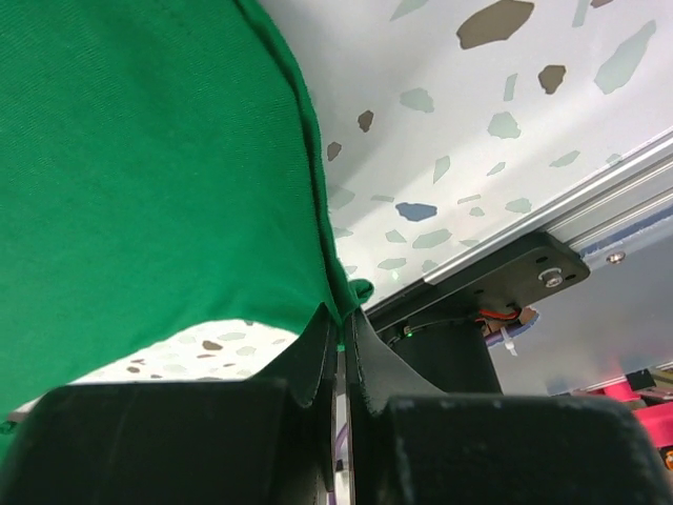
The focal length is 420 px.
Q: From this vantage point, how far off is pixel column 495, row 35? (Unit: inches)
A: 4.7 in
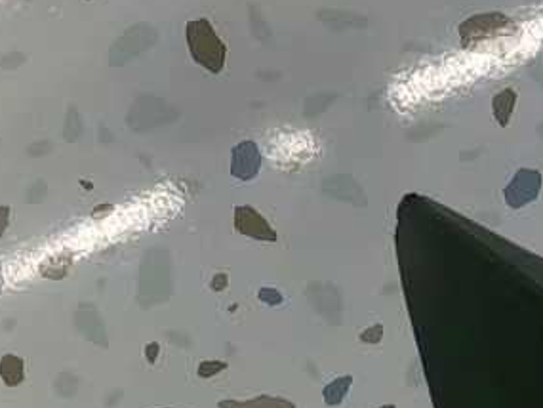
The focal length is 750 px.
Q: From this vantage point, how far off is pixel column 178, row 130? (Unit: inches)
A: 10.9 in
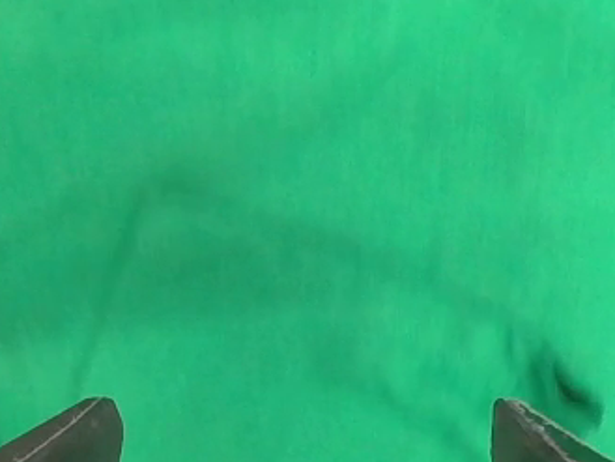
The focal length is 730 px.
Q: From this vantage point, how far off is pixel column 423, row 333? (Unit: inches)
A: 9.3 in
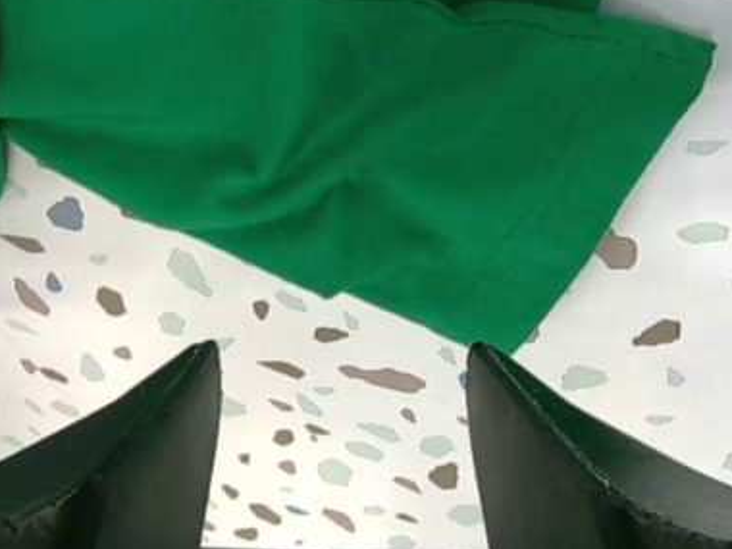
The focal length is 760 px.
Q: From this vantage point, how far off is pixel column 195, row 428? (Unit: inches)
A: 4.7 in
